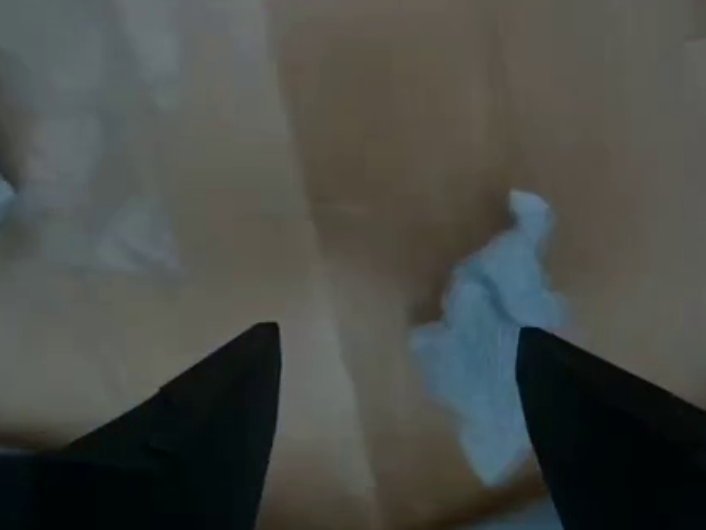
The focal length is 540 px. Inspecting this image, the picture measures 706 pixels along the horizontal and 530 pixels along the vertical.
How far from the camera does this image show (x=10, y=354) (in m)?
0.143

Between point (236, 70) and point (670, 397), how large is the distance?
102 millimetres

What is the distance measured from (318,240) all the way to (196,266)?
31mm

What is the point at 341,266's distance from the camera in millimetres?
131

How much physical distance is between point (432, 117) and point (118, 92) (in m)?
0.071

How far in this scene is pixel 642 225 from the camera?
0.125 metres

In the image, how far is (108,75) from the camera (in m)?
0.120

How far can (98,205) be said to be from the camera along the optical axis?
0.129 metres

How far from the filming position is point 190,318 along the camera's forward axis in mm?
137

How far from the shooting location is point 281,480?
151 mm

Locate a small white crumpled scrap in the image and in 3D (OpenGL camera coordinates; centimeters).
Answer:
(489, 346), at (3.2, -1.9, -12.8)

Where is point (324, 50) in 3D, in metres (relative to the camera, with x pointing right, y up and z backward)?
(-0.006, 0.046, -0.116)

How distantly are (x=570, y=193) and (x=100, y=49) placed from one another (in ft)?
0.363

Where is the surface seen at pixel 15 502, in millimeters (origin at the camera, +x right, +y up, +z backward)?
(-23, -16, -36)

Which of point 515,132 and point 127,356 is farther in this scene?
point 127,356

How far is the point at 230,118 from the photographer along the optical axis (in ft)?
0.398

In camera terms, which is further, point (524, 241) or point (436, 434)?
point (436, 434)
